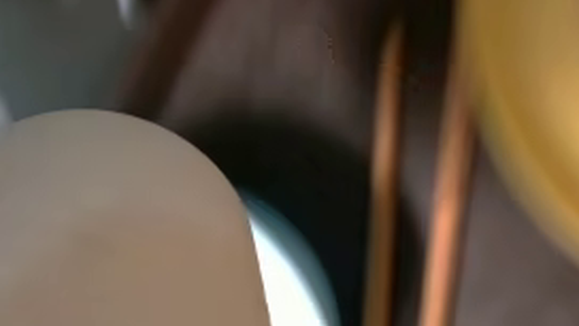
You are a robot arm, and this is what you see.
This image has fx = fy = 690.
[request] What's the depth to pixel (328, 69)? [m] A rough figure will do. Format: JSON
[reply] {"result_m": 0.23}
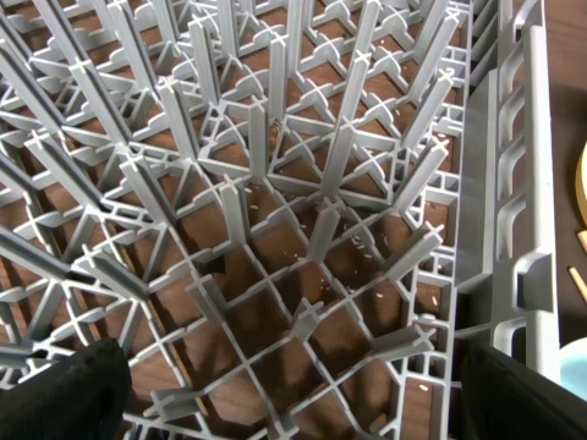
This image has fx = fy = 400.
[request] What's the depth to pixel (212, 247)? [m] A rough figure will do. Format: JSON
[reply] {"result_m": 0.28}
